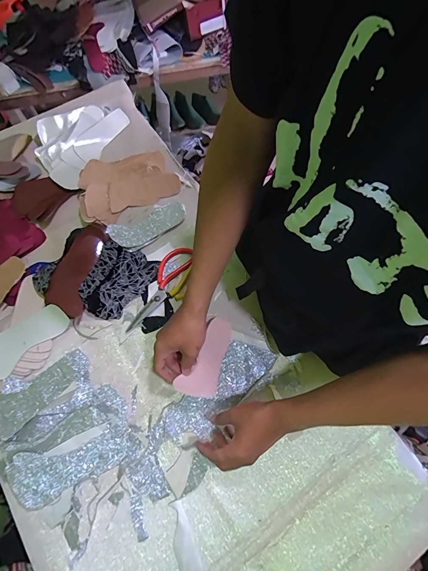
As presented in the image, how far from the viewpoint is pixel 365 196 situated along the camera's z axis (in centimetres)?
23.7

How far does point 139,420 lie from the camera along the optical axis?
22.19 inches

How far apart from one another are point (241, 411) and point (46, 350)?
38.8 cm

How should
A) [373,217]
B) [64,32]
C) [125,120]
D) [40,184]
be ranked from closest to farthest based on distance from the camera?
[373,217] < [40,184] < [125,120] < [64,32]

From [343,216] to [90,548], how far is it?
0.607 m

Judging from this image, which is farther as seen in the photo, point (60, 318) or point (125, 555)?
point (60, 318)

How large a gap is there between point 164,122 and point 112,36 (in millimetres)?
315

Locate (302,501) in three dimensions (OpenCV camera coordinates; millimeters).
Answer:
(150, 363, 530)

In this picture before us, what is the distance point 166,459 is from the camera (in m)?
0.543

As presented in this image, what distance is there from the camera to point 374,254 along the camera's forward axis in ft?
0.913

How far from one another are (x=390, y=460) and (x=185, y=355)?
407mm

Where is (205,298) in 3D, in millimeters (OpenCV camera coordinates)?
(-13, 20, 478)

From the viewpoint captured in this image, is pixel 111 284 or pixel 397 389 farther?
pixel 111 284

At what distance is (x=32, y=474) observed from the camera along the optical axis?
510 mm

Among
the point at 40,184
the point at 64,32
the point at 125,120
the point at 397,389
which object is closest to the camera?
the point at 397,389

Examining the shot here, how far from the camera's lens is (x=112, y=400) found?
56.3cm

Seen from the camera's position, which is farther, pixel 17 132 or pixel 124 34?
pixel 124 34

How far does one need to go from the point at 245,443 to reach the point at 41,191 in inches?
26.53

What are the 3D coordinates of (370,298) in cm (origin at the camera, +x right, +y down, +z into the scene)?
(15.5, 1.3, 31.0)

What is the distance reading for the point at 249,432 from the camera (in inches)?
17.77

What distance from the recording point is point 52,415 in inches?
21.65

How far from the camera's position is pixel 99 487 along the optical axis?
1.724 feet

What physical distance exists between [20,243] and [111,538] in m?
0.577
